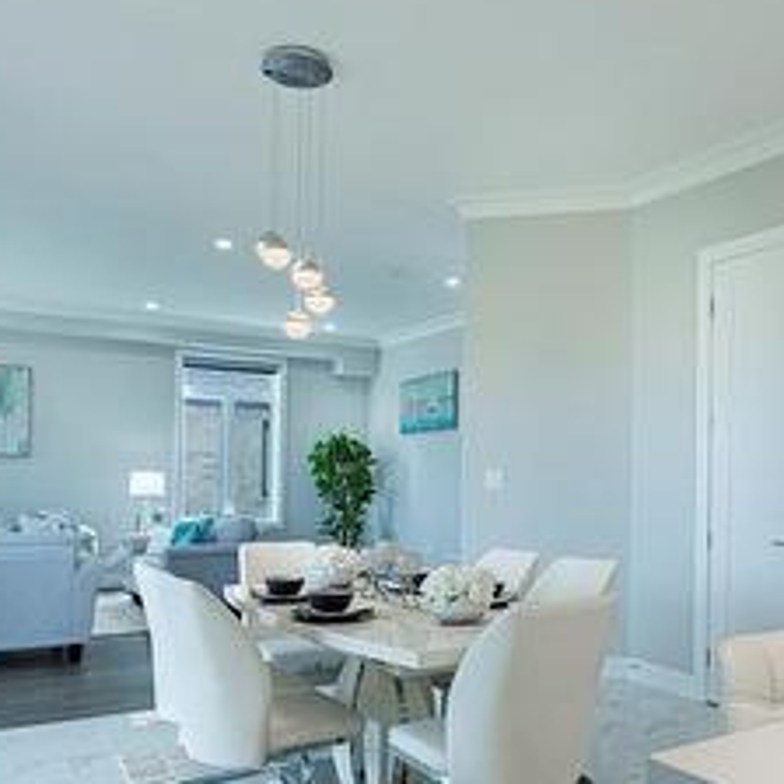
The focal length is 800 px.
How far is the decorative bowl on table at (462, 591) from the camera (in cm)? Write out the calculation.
Edge pixels: (418, 594), (495, 594)
Real size ≈ 24.0 cm
Size in pixels = 495 - 418 = 77 px
Distance = focal length * real size / size in pixels = 800 * 24.0 / 77 = 249.4 cm
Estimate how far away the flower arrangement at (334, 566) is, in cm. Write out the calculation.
Edge pixels: (305, 566), (364, 566)
Real size ≈ 21.5 cm
Size in pixels = 364 - 305 = 59 px
Distance = focal length * real size / size in pixels = 800 * 21.5 / 59 = 291.5 cm
